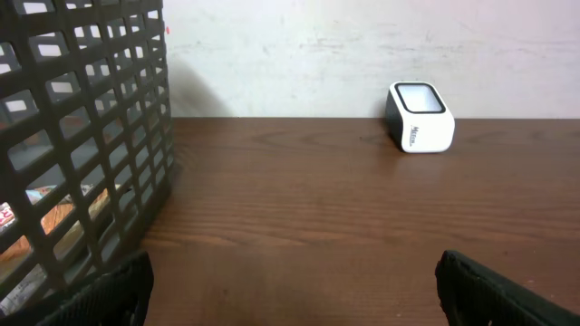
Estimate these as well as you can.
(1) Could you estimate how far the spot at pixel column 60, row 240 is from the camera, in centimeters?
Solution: Around 18.1 centimeters.
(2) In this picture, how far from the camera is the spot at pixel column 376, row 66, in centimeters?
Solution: About 55.3 centimeters.
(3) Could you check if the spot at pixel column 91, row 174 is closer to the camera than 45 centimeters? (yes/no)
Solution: yes
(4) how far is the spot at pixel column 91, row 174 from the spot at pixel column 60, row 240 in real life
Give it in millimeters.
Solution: I'd say 56 millimeters.
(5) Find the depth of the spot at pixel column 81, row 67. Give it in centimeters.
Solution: 18.3 centimeters or so.
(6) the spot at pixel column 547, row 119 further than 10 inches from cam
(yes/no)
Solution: yes
